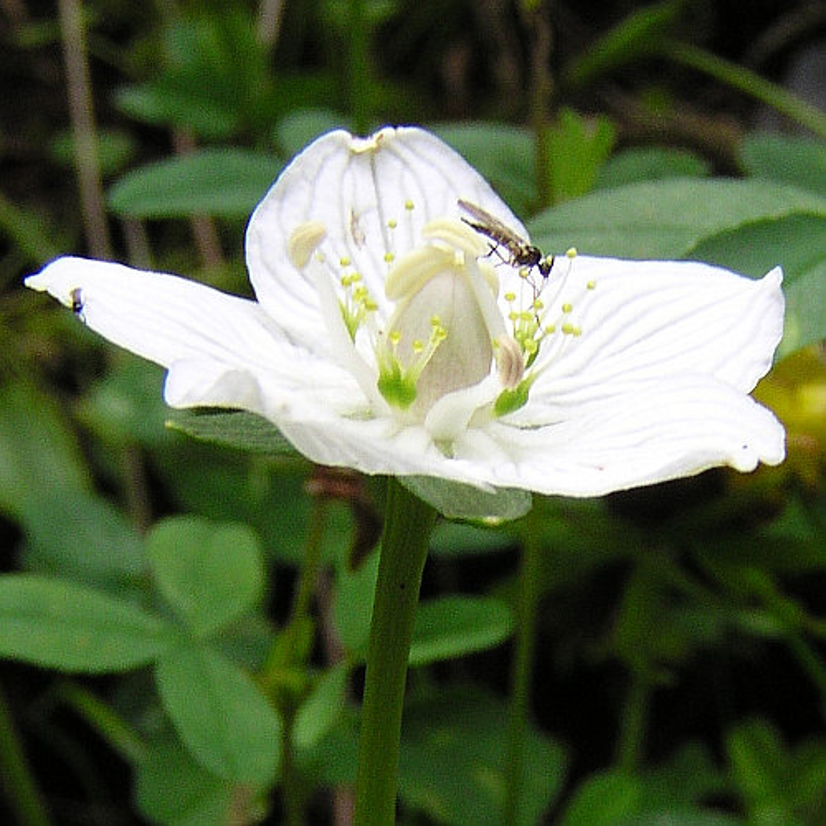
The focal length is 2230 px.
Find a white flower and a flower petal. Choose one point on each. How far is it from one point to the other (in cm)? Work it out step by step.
White flower: pixel (450, 334), depth ≈ 7.9 cm
Flower petal: pixel (631, 441), depth ≈ 7.4 cm
Offset across the image ≈ 0.7 cm
Depth offset = 7.9 - 7.4 = 0.5 cm
Total distance = sqrt(offset across the image^2 + depth offset^2) = sqrt(0.7^2 + 0.5^2) = 0.9 cm
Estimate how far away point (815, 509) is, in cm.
11.7
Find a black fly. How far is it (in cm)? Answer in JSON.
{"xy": [506, 240], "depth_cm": 8.1}
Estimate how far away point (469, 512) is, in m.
0.070
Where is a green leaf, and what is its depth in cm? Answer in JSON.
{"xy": [195, 185], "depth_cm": 11.0}
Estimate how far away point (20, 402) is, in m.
0.134
